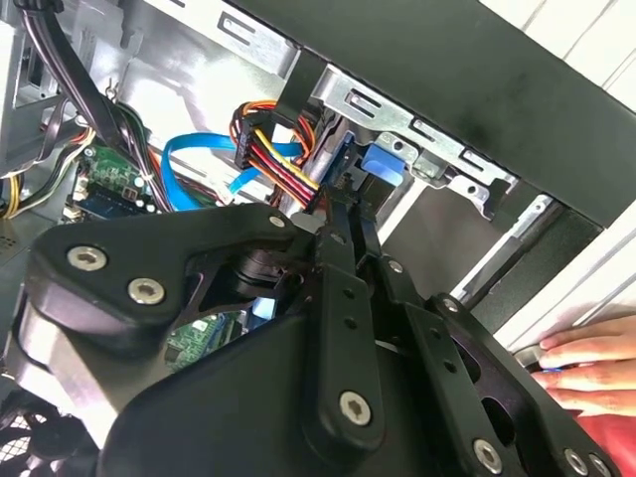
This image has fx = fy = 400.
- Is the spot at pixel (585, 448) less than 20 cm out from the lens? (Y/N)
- Y.
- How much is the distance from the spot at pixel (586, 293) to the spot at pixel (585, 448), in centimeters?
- 36.3 cm.
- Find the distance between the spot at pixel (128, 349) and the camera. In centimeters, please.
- 6.9 cm.
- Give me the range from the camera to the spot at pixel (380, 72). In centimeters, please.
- 12.5 cm.
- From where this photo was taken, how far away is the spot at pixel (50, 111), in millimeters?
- 237 mm.
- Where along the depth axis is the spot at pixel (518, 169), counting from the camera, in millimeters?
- 140 mm.
